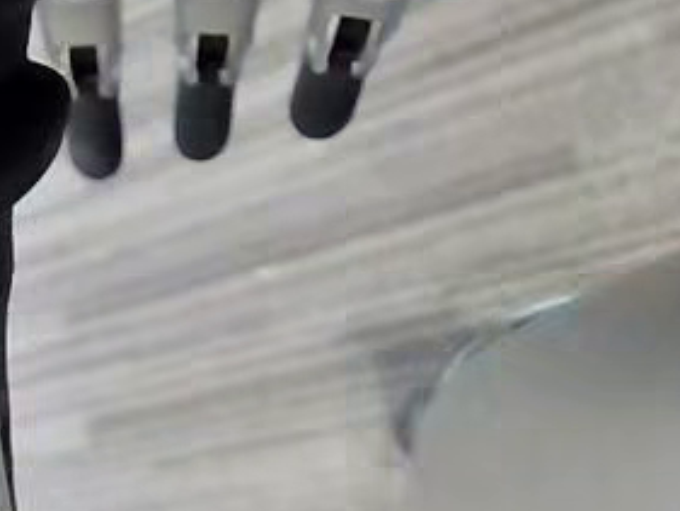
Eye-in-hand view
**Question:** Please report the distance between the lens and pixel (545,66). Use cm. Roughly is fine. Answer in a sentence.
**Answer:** I'd estimate 56 cm.

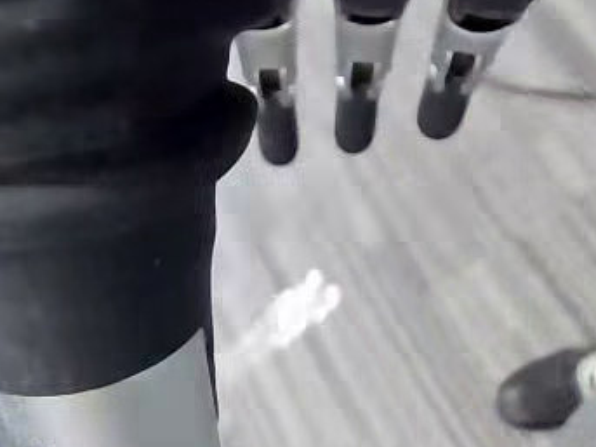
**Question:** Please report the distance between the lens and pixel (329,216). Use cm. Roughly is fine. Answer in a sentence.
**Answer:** I'd estimate 64 cm.

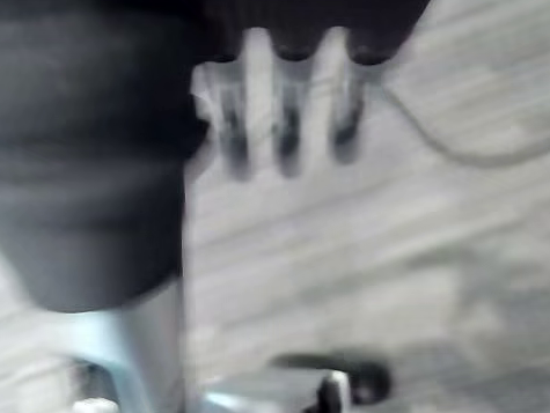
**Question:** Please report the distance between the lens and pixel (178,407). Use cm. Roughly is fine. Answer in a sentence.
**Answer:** I'd estimate 26 cm.

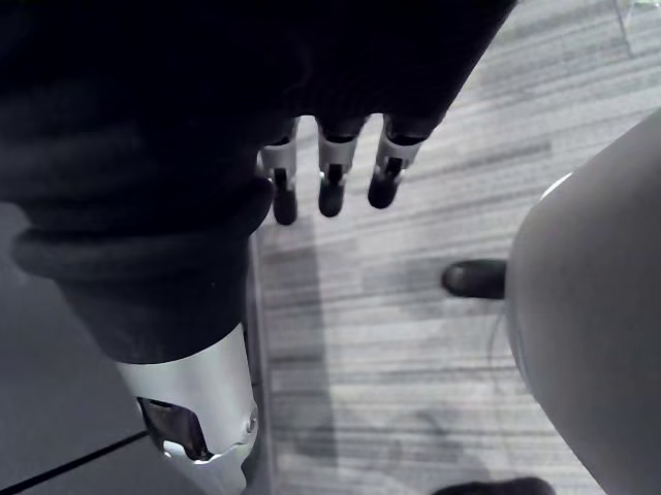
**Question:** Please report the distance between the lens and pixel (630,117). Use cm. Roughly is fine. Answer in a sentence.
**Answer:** I'd estimate 47 cm.

